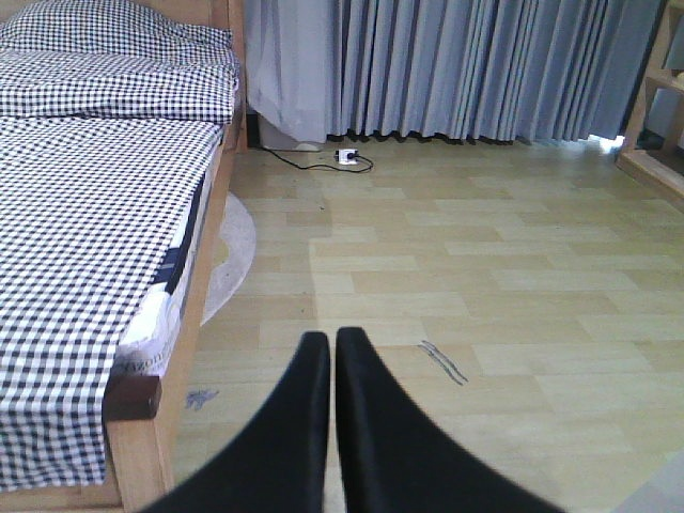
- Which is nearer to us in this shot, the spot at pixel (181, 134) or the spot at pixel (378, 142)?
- the spot at pixel (181, 134)
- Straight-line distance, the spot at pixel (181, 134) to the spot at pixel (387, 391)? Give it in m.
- 1.52 m
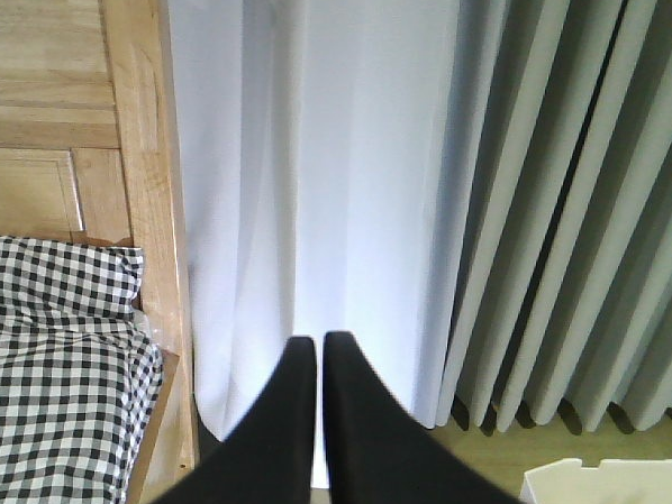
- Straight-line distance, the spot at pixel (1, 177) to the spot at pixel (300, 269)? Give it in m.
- 0.44 m
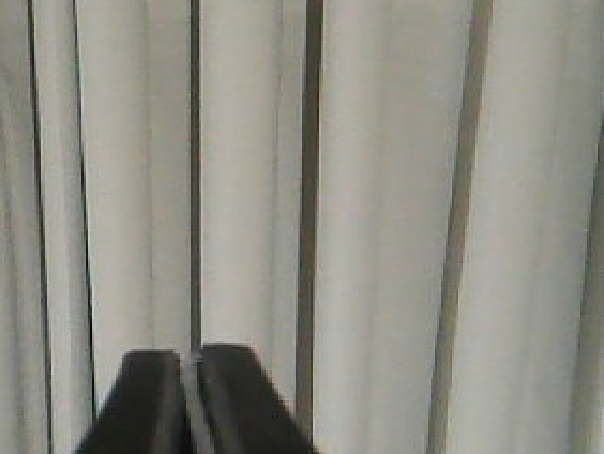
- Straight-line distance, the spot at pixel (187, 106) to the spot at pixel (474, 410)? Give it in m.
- 0.42 m
